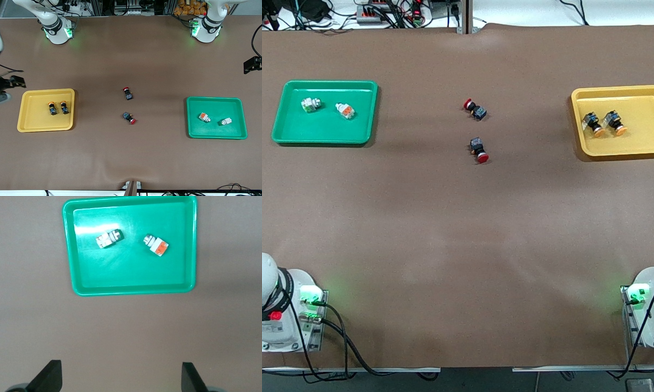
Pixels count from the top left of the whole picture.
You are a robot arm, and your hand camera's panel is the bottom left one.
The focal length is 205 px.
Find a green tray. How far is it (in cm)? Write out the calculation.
Location: (128, 281)
Edge pixels: (67, 249), (196, 241)
Span in the image = sqrt((196 - 67)^2 + (249 - 241)^2) = 129 px
Physical span ≈ 33.5 cm
Depth = focal length * physical span / span in the image = 205 * 33.5 / 129 = 53.2 cm
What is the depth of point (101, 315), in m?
0.61
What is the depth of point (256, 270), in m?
0.55
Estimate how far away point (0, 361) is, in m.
0.67
